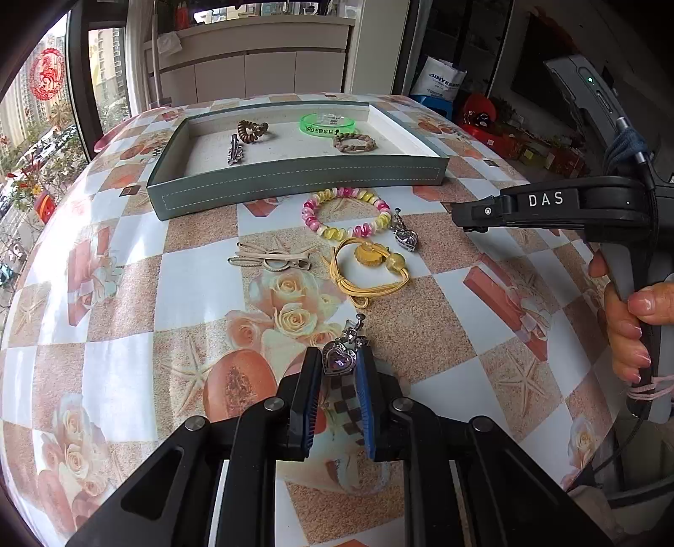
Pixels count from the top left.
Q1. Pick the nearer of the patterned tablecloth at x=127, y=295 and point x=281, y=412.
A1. point x=281, y=412

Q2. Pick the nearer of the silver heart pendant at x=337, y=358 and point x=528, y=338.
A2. the silver heart pendant at x=337, y=358

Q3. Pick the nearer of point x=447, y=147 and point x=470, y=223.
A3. point x=470, y=223

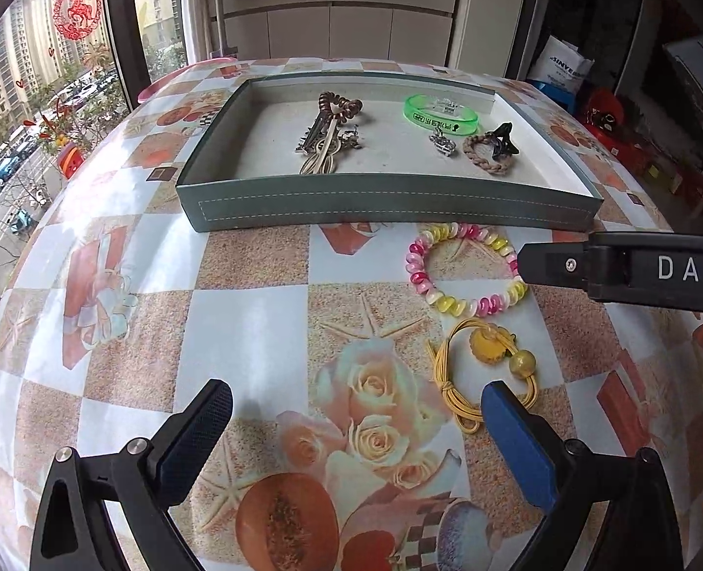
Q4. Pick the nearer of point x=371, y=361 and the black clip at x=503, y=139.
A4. point x=371, y=361

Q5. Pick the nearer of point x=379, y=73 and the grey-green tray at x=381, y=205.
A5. the grey-green tray at x=381, y=205

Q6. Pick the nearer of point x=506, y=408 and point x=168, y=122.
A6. point x=506, y=408

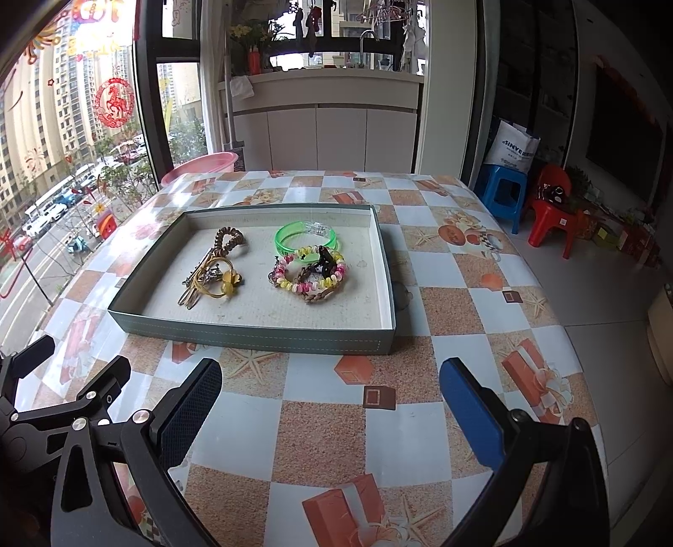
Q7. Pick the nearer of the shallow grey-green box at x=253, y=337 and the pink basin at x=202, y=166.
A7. the shallow grey-green box

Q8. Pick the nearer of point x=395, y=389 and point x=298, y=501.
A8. point x=298, y=501

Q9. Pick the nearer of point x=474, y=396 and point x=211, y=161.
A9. point x=474, y=396

